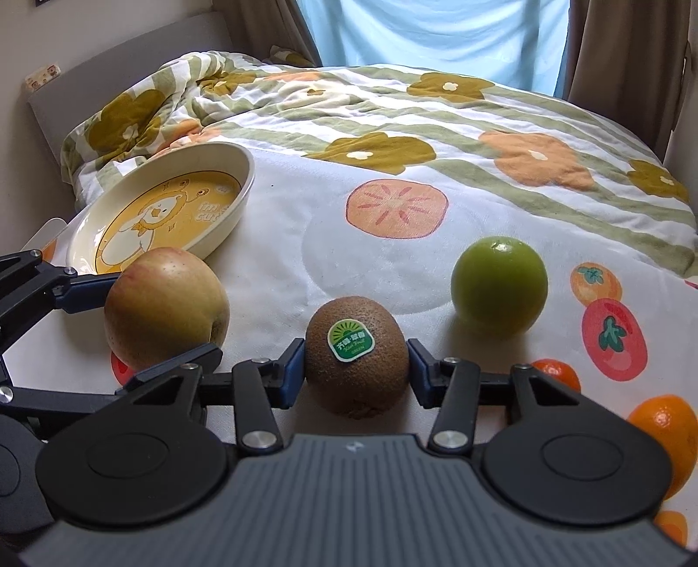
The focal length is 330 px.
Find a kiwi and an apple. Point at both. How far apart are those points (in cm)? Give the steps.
Kiwi: at (364, 386), depth ~ 11.5 cm
Apple: at (165, 305), depth ~ 12.8 cm
Offset across the image ~ 9.2 cm
Depth offset = 12.8 - 11.5 = 1.3 cm
Total distance = sqrt(offset across the image**2 + depth offset**2) = sqrt(9.2**2 + 1.3**2) = 9.3 cm
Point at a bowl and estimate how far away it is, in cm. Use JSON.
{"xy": [185, 199], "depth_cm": 28.3}
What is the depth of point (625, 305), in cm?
17.0
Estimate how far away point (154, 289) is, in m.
0.127
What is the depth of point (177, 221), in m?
0.260
